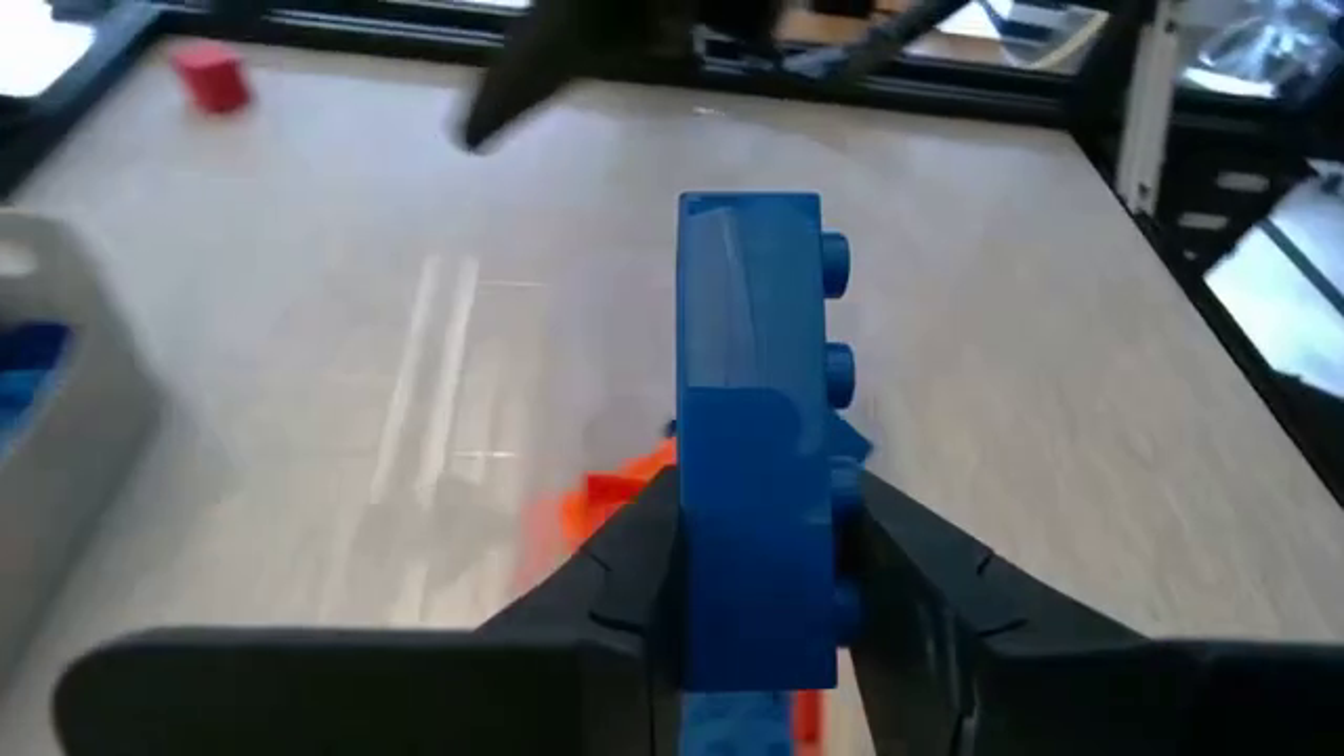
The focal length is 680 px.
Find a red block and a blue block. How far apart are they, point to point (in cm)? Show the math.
Red block: at (206, 64), depth ≈ 41.9 cm
Blue block: at (763, 376), depth ≈ 8.9 cm
Difference across the image ≈ 36.4 cm
Depth difference = 41.9 - 8.9 = 33.0 cm
Total distance = √(difference across the image² + depth difference²) = √(36.4² + 33.0²) = 49.1 cm
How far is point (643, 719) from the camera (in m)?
0.062
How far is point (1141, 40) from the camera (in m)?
0.521
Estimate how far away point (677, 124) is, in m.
0.502
